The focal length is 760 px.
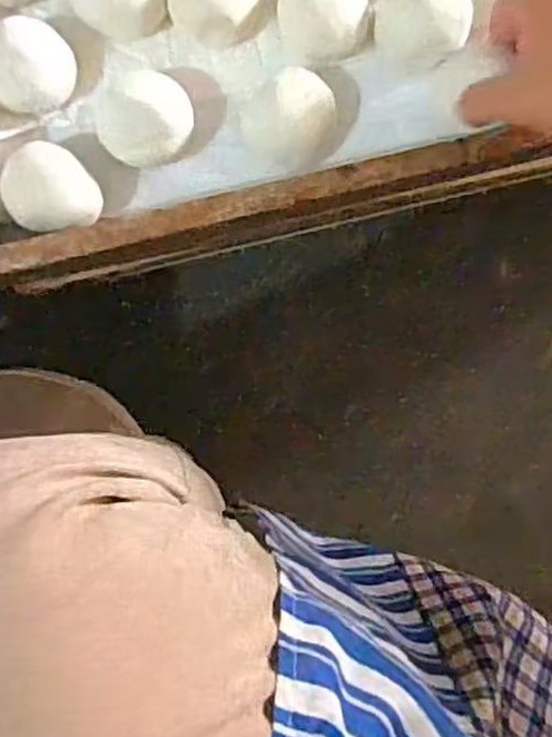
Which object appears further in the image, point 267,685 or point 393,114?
point 393,114

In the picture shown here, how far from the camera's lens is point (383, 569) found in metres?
0.41

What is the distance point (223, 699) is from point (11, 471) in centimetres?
8.8

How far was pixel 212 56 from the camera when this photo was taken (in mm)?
450

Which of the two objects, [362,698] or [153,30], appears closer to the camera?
[362,698]

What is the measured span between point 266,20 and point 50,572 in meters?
0.37

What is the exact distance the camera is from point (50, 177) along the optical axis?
416mm

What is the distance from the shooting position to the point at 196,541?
9.95 inches

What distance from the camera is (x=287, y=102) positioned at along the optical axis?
41.3 cm

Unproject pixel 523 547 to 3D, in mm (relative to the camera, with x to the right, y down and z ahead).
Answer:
(229, 161, 733)

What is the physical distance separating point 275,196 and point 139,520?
0.706ft

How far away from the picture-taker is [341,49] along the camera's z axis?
1.423 ft

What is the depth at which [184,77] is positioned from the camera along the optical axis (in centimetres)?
44.3

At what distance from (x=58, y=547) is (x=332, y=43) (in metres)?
0.34

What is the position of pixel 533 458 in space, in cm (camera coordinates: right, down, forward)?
(24.2, 8.1, 73.5)

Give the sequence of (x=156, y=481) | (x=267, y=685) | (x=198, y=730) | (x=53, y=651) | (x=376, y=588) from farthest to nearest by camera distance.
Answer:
(x=376, y=588) → (x=156, y=481) → (x=267, y=685) → (x=198, y=730) → (x=53, y=651)

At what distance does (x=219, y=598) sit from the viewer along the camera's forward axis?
0.24 m

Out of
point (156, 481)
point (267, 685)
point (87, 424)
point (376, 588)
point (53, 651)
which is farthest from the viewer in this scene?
point (87, 424)

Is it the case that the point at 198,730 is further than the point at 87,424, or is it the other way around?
the point at 87,424

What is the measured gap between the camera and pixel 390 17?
1.439 feet

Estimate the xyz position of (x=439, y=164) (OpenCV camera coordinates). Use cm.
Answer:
(9.0, -11.4, 41.0)

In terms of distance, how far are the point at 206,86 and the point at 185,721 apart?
1.165 ft

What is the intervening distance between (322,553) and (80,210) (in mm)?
233
